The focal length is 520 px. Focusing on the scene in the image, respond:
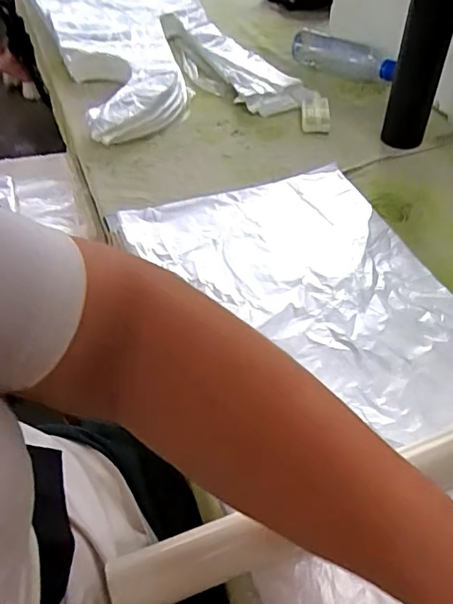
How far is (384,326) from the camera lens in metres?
0.514

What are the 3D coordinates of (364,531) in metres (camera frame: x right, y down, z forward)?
(0.069, 0.114, 0.244)

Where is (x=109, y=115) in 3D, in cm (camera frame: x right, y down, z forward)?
(-17.4, -27.7, 82.0)

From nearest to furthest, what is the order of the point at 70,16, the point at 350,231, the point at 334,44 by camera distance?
1. the point at 350,231
2. the point at 334,44
3. the point at 70,16

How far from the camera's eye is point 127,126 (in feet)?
2.632

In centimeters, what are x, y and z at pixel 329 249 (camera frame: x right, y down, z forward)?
(12.0, -5.9, 59.7)

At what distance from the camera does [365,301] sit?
542mm

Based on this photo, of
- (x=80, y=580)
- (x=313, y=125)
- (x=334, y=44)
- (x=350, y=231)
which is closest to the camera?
(x=80, y=580)

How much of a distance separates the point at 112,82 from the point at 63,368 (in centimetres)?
78.5

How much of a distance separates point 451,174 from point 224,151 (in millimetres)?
333

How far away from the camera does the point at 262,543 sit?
0.334m

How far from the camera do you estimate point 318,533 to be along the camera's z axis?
0.259 m

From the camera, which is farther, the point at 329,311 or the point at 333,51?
the point at 333,51

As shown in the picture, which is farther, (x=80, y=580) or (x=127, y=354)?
(x=80, y=580)

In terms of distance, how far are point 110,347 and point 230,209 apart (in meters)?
0.406

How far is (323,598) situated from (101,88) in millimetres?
904

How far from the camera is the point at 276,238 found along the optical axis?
0.622 metres

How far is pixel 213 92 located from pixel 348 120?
0.818 ft

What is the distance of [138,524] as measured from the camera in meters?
0.453

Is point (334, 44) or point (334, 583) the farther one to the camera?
point (334, 44)

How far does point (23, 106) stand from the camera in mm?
2411

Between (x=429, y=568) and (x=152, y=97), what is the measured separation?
770mm

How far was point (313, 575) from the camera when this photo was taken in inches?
13.50
